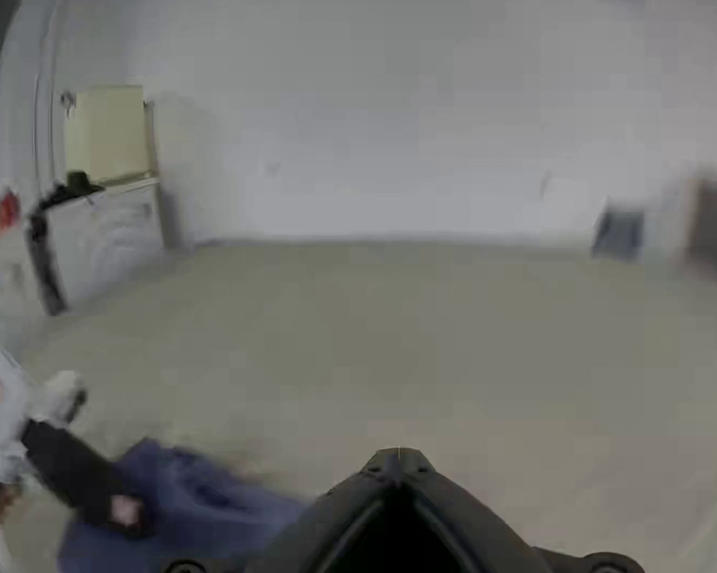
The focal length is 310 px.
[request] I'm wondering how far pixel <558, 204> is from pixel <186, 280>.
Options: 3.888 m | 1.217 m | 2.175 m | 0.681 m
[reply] 1.217 m
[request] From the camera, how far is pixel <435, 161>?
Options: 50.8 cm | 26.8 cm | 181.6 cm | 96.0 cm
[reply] 96.0 cm
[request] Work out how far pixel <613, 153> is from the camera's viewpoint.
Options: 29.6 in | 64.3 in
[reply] 29.6 in
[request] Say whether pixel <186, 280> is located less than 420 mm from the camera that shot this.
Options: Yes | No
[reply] No
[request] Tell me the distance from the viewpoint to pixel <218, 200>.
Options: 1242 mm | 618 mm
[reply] 1242 mm
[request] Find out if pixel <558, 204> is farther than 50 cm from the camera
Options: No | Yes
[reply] Yes
